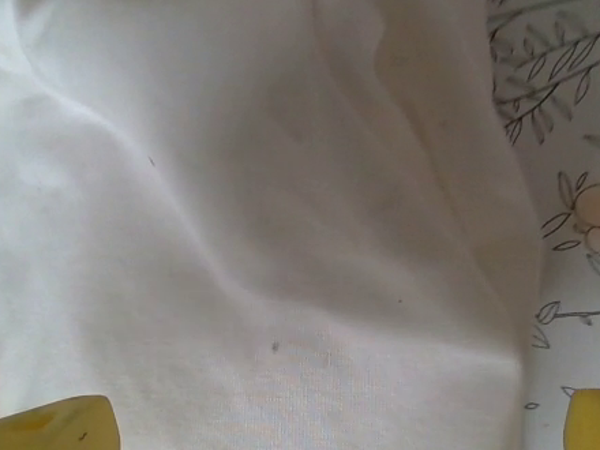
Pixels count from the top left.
<question>How far sideways must you move the gripper to be aligned with the fabric near 220,201 in metres? Answer in a sentence.</question>
<answer>That's 0.026 metres to the left.</answer>
<question>vertical offset of the fabric near 220,201 from the tool axis in the gripper's own frame in metres? Tell me briefly.</question>
<answer>0.025 metres up relative to the gripper axis.</answer>
<question>Along the gripper's pointing direction, how far is the fingertip plane from the fabric near 220,201 in metres? Tell me briefly.</question>
<answer>0.038 metres ahead.</answer>
